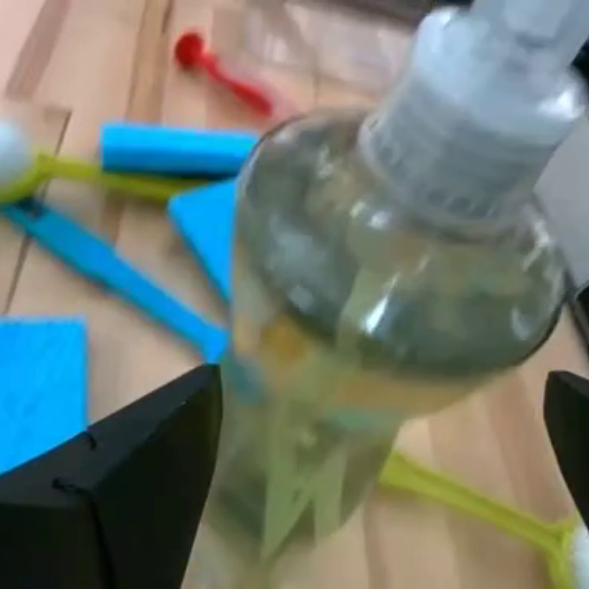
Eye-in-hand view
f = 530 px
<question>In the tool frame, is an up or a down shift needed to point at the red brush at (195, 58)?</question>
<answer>Up.</answer>
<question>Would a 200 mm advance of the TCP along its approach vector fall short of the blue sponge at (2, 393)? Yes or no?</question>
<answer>No.</answer>
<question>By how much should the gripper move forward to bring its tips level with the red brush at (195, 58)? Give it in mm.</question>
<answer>~377 mm.</answer>
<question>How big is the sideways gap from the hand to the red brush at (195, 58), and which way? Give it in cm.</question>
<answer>13.3 cm to the left.</answer>
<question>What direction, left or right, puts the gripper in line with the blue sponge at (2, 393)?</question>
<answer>Left.</answer>
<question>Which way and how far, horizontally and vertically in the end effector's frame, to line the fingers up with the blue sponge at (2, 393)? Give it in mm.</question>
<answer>161 mm to the left; 63 mm down.</answer>
